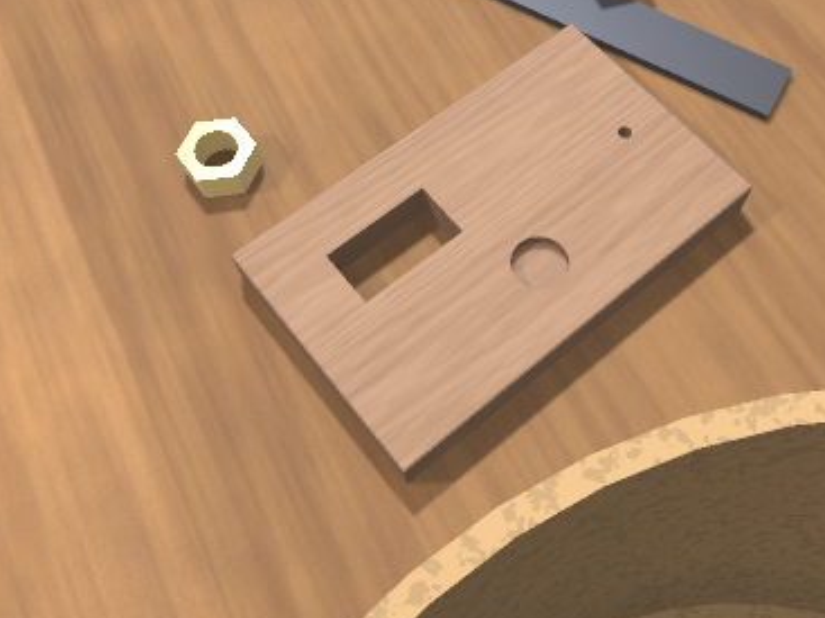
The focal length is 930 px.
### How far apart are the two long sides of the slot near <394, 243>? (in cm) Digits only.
1.7

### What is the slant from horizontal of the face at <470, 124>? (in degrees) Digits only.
0

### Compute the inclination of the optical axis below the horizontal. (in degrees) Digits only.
67

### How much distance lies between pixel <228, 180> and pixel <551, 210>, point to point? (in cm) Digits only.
9.1

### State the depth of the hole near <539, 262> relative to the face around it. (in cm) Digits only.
0.4

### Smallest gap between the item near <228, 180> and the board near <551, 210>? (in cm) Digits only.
2.1

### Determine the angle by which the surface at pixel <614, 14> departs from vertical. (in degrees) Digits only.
90

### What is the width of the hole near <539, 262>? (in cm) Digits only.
1.5

